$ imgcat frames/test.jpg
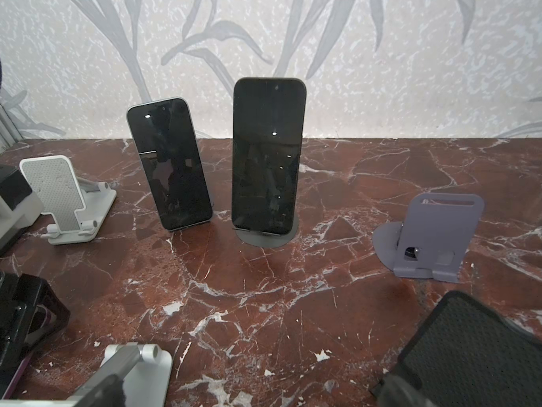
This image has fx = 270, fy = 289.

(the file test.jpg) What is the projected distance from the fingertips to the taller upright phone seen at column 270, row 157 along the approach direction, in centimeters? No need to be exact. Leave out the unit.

22

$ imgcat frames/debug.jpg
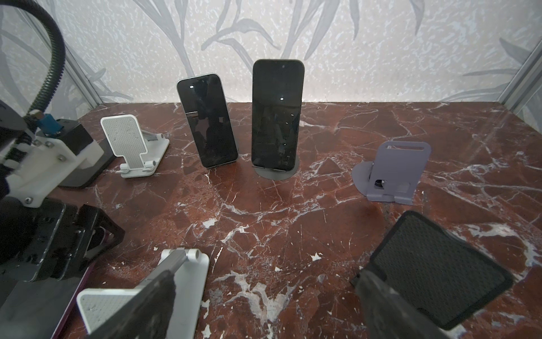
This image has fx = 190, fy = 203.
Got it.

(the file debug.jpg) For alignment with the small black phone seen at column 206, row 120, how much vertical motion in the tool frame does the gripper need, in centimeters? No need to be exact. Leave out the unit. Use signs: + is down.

-1

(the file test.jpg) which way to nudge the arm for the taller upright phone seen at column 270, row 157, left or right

right

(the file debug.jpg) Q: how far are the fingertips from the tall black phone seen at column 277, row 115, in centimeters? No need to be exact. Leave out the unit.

22

